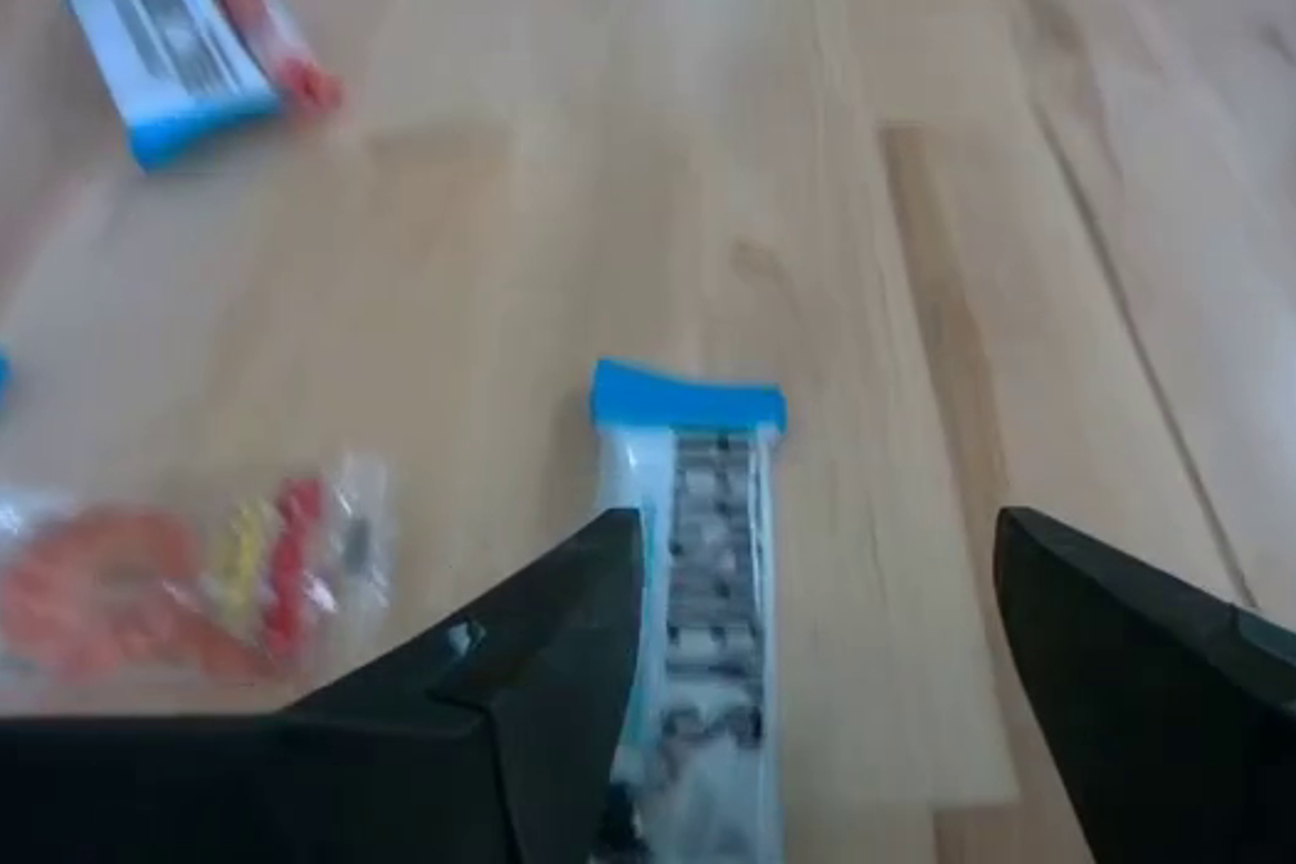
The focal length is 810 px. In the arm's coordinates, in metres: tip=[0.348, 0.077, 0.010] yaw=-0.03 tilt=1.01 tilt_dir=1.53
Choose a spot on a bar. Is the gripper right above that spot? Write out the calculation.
Bar: pixel (697, 569)
Spot straight below the gripper: (825, 616)
Error right in the image ≈ -0.020 m
Error up in the image ≈ 0.003 m
Image right, in the arm's axes = (cos(yaw), sin(yaw)) = (cos(-0.03), sin(-0.03)) = (1.000, -0.030)
Image up, in the arm's axes = (-sin(yaw), cos(yaw)) = (0.030, 1.000)
Move = error right · image right + error up · image up = -0.020 · (1.000, -0.030) + 0.003 · (0.030, 1.000) = (-0.020, 0.004) m
New position = tip + move = (0.348, 0.077) + (-0.020, 0.004) = (0.328, 0.081) m
Length of the move = √((-0.020)² + 0.004²) = 0.02040 m
Lined up (within 0.02 m)? 0.02040 ≥ 0.02, so no
